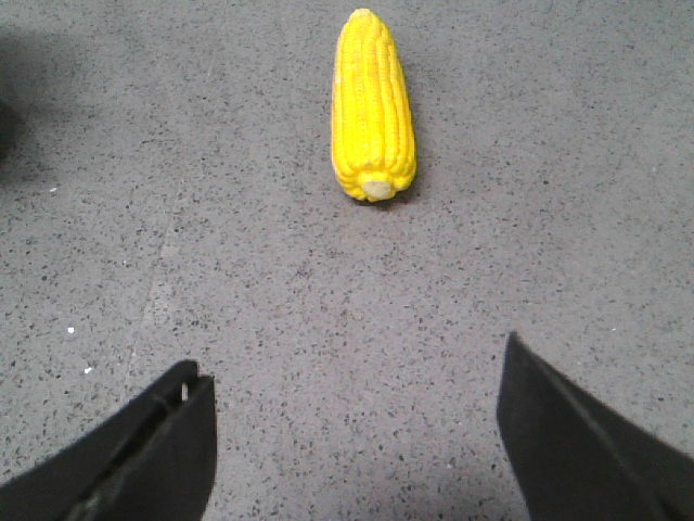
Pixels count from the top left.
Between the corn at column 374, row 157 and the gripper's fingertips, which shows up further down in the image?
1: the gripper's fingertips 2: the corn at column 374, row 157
1

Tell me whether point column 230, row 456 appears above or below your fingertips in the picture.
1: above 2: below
2

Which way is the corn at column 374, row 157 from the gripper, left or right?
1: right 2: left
1

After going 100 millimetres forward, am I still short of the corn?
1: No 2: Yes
2

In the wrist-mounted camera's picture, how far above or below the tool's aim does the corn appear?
Up by 12 millimetres.

